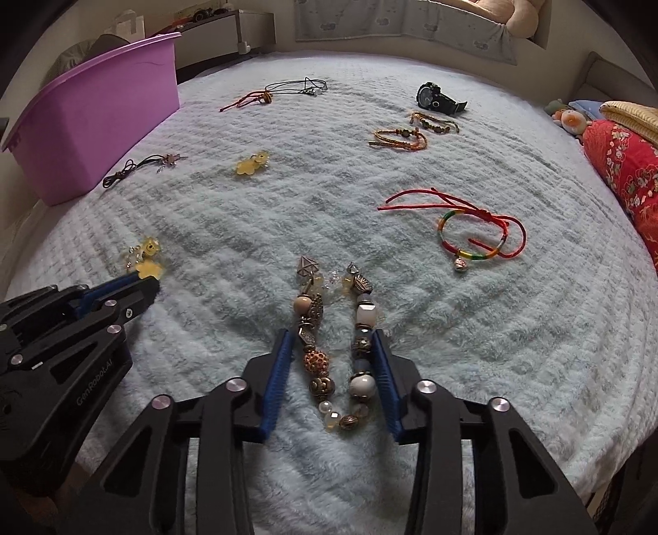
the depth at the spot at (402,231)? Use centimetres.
15.3 cm
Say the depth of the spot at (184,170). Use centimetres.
20.4 cm
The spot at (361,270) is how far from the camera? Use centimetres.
13.7 cm
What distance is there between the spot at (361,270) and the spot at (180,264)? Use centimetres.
11.1 cm
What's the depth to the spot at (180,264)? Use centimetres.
13.9 cm
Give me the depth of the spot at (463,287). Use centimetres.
13.2 cm
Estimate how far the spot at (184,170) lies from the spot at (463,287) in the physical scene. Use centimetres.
25.8 cm
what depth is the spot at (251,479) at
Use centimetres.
7.8 cm
